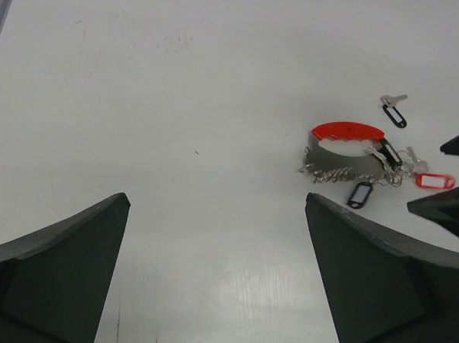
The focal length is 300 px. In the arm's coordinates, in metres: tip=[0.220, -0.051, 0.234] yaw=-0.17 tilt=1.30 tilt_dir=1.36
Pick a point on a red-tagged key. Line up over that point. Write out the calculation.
Red-tagged key: at (431, 181)
Where the gripper would land: (195, 254)
Gap right in the image ≈ 0.348 m
Gap up in the image ≈ 0.108 m
Image right, in the arm's axes = (cos(yaw), sin(yaw)) = (cos(-0.17), sin(-0.17)) = (0.986, -0.169)
Image up, in the arm's axes = (-sin(yaw), cos(yaw)) = (0.169, 0.986)
Move = gap right · image right + gap up · image up = 0.348 · (0.986, -0.169) + 0.108 · (0.169, 0.986) = (0.361, 0.048) m
Target = tip + move = (0.220, -0.051) + (0.361, 0.048) = (0.581, -0.003) m
Distance to move = √(0.361² + 0.048²) = 0.364 m
Lined up already (within 0.02 m)? 0.364 ≥ 0.02, so no
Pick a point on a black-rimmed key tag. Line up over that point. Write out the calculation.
Black-rimmed key tag: at (396, 117)
Where the gripper would land: (195, 254)
Gap right in the image ≈ 0.315 m
Gap up in the image ≈ 0.215 m
Image right, in the arm's axes = (cos(yaw), sin(yaw)) = (cos(-0.17), sin(-0.17)) = (0.986, -0.169)
Image up, in the arm's axes = (-sin(yaw), cos(yaw)) = (0.169, 0.986)
Move = gap right · image right + gap up · image up = 0.315 · (0.986, -0.169) + 0.215 · (0.169, 0.986) = (0.347, 0.159) m
Target = tip + move = (0.220, -0.051) + (0.347, 0.159) = (0.567, 0.108) m
Distance to move = √(0.347² + 0.159²) = 0.382 m
Lined up already (within 0.02 m)? 0.382 ≥ 0.02, so no
